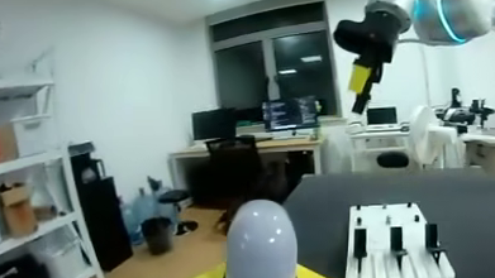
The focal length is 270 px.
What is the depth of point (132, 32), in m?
2.41
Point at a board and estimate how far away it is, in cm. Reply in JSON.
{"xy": [398, 253], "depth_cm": 33.4}
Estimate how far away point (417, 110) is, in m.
1.25
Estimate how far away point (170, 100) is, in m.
3.00
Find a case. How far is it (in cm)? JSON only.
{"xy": [260, 264], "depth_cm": 8.4}
